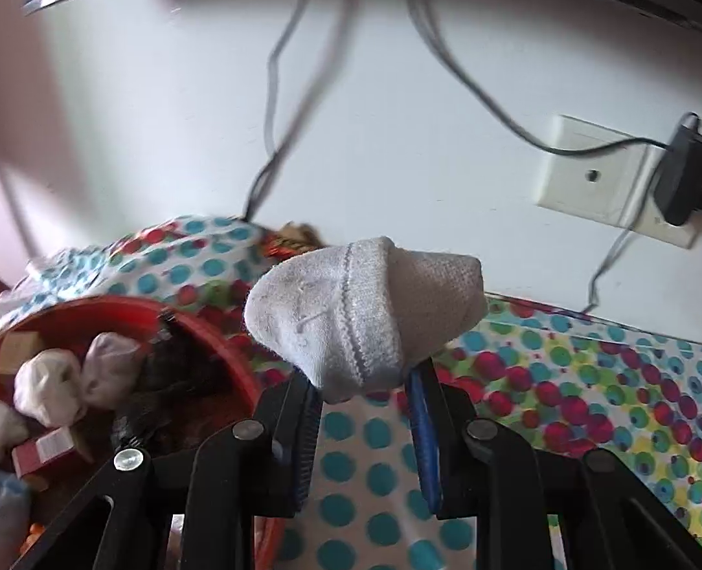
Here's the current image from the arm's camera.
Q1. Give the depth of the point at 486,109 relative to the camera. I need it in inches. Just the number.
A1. 11.5

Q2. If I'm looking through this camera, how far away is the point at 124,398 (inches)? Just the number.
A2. 10.8

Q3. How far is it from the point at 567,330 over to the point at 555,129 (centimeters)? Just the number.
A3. 20.8

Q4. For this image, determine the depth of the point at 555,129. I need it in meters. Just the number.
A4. 0.279

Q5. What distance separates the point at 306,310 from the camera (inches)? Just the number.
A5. 4.1

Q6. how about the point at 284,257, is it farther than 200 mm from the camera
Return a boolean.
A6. true

